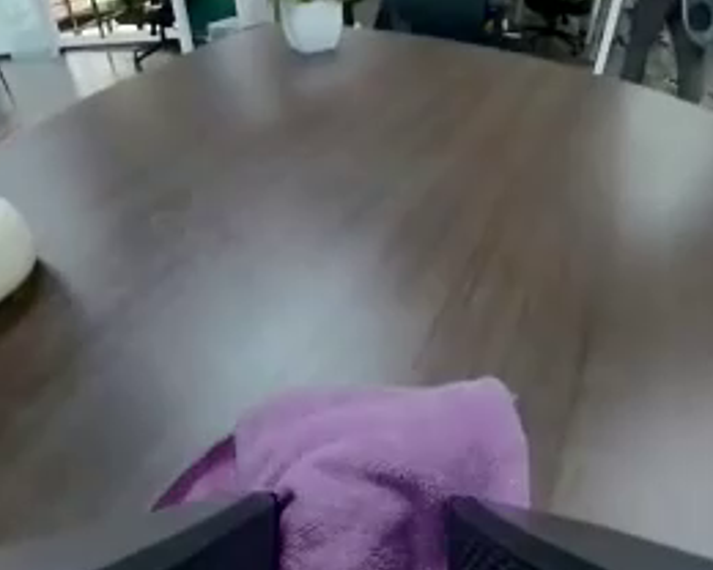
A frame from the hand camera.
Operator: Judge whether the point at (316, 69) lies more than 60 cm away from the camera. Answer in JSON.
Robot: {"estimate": false}
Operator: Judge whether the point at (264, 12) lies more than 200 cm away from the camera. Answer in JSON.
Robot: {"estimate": true}
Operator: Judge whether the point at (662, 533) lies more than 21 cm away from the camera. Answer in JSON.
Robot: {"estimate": false}
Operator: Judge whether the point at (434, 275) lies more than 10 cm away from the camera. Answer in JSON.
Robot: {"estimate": true}
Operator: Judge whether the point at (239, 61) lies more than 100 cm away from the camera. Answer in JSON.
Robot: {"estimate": false}
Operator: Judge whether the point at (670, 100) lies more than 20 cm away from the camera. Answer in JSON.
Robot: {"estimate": true}
